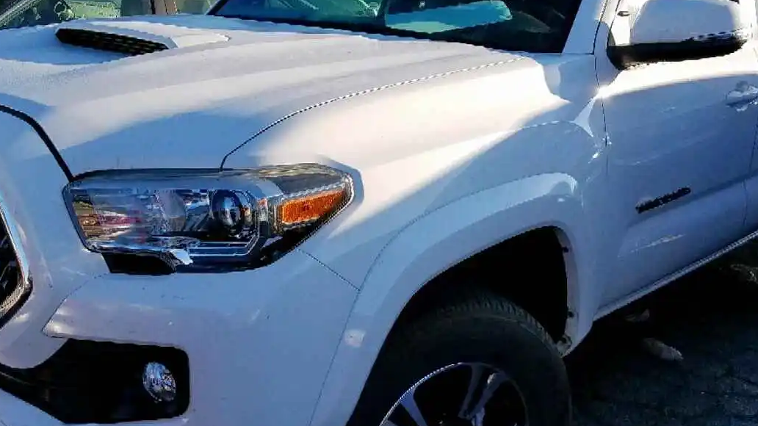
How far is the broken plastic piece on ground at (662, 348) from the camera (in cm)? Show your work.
Endpoints: (642, 341), (682, 360)
Physical size ≈ 18.9 cm
Size in the image = √((682 - 642)² + (360 - 341)²) = 44 px
Focal length ≈ 960 px
Distance from the camera = focal length × physical size / size in the image = 960 × 18.9 / 44 = 412.4 cm
